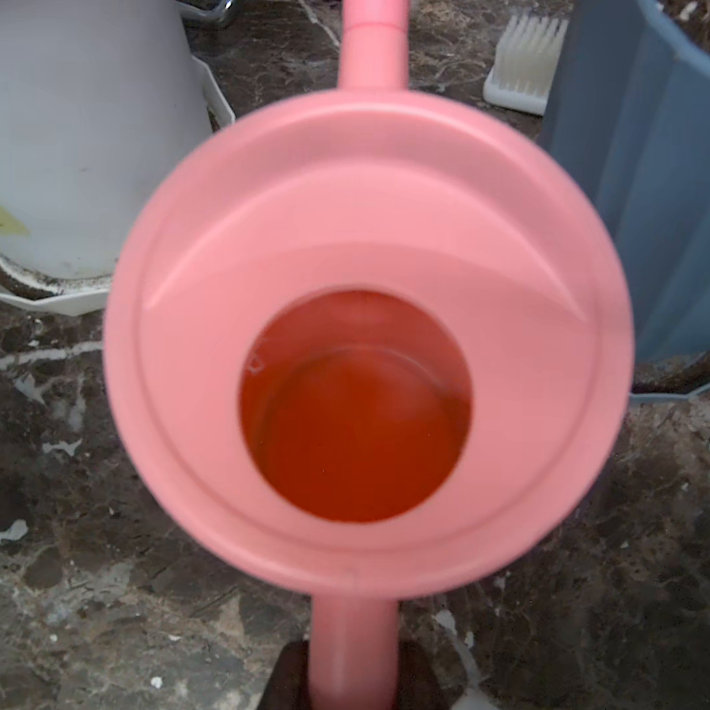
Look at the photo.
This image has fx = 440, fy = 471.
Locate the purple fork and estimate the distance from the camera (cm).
There isn't a purple fork in this view.
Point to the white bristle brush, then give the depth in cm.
<525, 59>, 24.2 centimeters
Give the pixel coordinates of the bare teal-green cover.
I can't tell, because I don't see any bare teal-green cover.
